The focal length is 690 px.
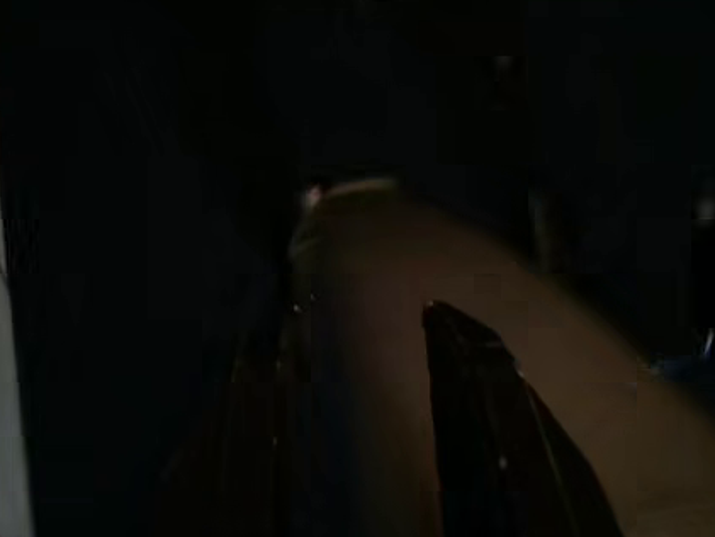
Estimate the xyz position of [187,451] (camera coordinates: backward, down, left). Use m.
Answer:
(-0.082, 0.022, 0.020)

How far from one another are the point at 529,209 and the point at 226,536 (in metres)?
0.60

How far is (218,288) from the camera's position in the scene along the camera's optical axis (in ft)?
1.96

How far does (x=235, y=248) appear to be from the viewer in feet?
1.95

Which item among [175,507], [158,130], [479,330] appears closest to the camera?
[175,507]

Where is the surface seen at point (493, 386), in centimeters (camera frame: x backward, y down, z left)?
(-9.0, 1.5, -1.7)

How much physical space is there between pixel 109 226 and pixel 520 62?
39.5 cm

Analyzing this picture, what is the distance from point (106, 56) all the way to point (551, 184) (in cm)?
40.9

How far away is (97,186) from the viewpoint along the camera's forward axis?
566 mm

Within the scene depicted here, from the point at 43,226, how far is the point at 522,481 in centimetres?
55.8

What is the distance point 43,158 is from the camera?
0.55 meters

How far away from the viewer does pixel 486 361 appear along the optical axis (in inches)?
3.74

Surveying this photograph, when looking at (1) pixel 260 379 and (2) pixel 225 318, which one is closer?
(1) pixel 260 379

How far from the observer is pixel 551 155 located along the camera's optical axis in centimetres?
65.7

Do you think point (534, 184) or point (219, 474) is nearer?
point (219, 474)

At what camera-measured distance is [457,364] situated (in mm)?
97

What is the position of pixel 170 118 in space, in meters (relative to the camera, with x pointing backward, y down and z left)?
(-0.570, -0.126, 0.157)

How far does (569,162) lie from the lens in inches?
26.14

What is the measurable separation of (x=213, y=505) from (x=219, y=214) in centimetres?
53.0

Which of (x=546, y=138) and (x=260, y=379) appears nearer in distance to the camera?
(x=260, y=379)

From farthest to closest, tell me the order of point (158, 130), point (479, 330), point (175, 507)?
1. point (158, 130)
2. point (479, 330)
3. point (175, 507)

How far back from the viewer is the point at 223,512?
0.07m

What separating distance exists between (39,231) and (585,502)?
563 millimetres
